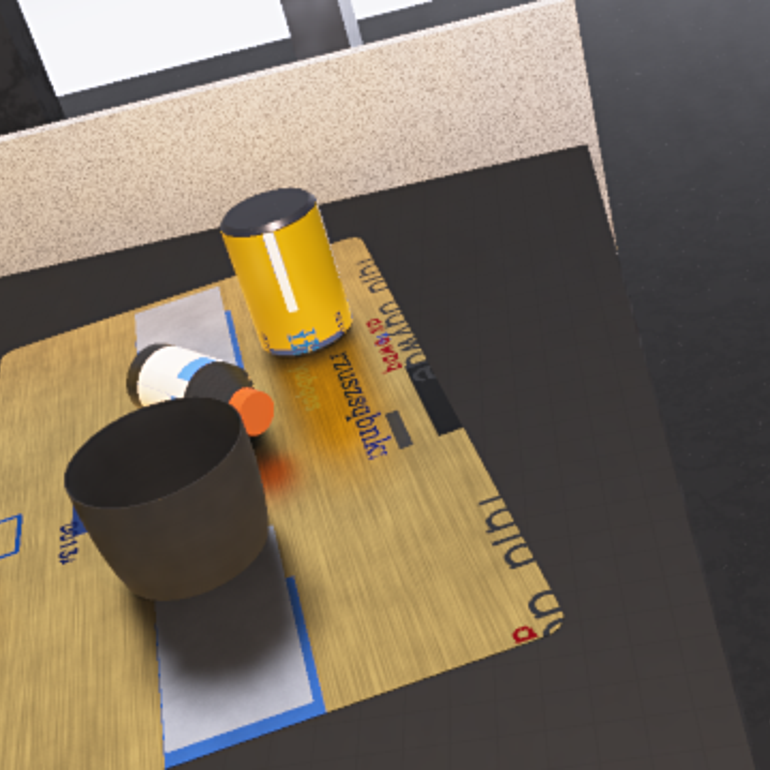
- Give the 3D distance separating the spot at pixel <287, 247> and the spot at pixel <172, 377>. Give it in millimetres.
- 126 millimeters
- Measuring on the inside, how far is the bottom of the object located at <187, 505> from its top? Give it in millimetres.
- 73 millimeters
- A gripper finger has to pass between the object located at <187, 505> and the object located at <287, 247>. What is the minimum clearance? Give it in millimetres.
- 158 millimeters
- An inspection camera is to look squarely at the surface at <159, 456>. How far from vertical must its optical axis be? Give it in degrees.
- 86°
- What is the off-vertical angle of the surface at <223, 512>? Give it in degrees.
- 3°
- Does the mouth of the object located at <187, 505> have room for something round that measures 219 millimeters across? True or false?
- false
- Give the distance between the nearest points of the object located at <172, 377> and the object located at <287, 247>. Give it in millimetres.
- 56 millimeters
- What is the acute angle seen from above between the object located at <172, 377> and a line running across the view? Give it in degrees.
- 44°
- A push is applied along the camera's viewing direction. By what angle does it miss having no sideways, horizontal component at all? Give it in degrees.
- 60°
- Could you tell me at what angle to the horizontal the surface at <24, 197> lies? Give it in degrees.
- 90°
